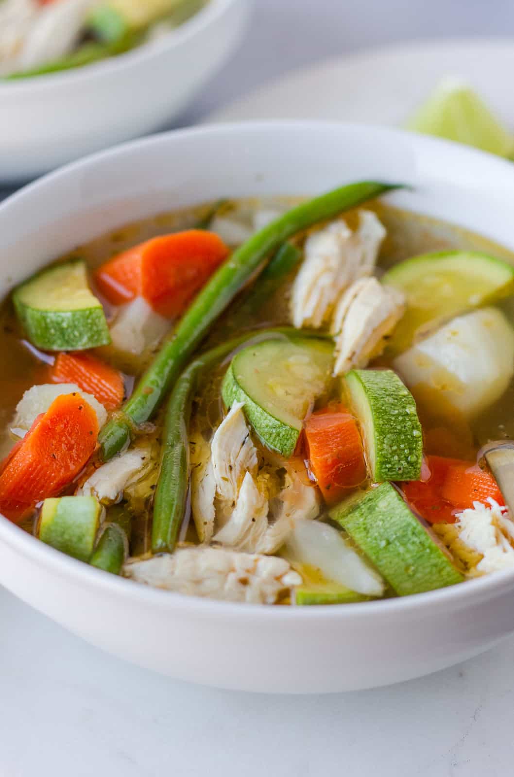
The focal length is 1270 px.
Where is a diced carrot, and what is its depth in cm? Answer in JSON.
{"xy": [163, 270], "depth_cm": 36.6}
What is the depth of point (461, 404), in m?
0.339
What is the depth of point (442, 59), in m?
0.488
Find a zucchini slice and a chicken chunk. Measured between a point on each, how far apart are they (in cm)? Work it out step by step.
Zucchini slice: pixel (397, 541), depth ≈ 28.7 cm
Chicken chunk: pixel (217, 574), depth ≈ 28.0 cm
Gap across the image ≈ 4.1 cm
Depth gap = 28.7 − 28.0 = 0.7 cm
Total distance = √(gap across the image² + depth gap²) = √(4.1² + 0.7²) = 4.2 cm
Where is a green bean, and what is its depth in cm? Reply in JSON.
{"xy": [218, 303], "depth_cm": 35.9}
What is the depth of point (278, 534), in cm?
29.8
